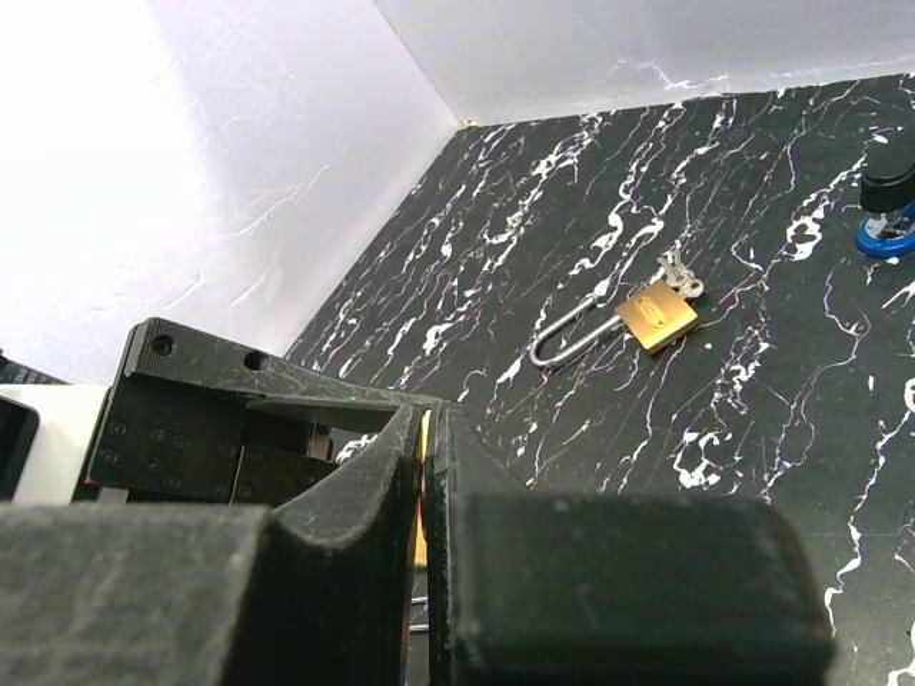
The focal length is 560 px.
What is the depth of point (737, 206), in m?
0.470
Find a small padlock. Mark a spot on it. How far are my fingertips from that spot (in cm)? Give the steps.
Where the fingertips would meet: at (427, 411), depth ≈ 14.9 cm
Small padlock: at (655, 313), depth ≈ 43.2 cm
Forward = object depth - fingertip depth = 43.2 - 14.9 = 28.3 cm
Right of the fingertips ≈ 16.0 cm
Down from the fingertips ≈ -4.3 cm
Distance = √(forward² + right² + down²) = √(28.3² + 16.0² + (-4.3)²) = 32.8 cm
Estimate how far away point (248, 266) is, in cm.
75.1
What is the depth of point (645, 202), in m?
0.538
